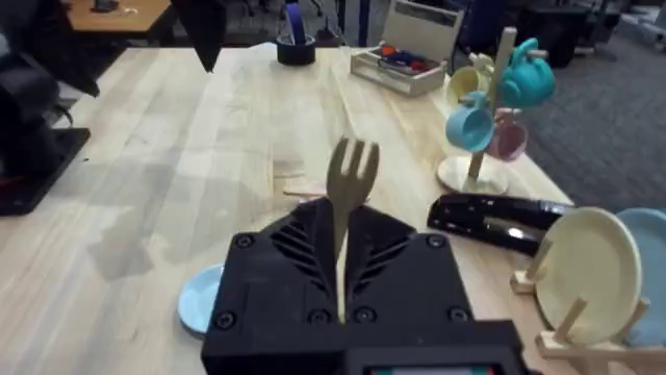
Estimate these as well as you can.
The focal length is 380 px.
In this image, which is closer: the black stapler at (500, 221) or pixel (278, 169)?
the black stapler at (500, 221)

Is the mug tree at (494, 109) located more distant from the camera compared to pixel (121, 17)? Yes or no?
no

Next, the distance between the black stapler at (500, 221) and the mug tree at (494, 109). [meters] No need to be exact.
0.14 m

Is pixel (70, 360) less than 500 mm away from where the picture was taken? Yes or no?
yes

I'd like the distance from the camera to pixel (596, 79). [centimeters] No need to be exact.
330 cm

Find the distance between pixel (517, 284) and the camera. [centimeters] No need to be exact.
39 cm

